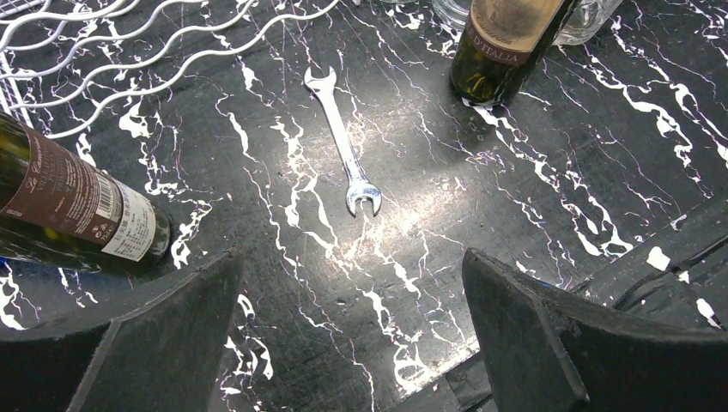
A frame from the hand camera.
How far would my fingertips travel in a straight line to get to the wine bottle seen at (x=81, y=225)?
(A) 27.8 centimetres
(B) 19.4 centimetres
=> B
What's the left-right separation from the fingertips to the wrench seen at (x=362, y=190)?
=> Right by 0.7 centimetres.
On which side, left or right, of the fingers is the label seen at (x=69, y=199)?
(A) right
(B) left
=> B
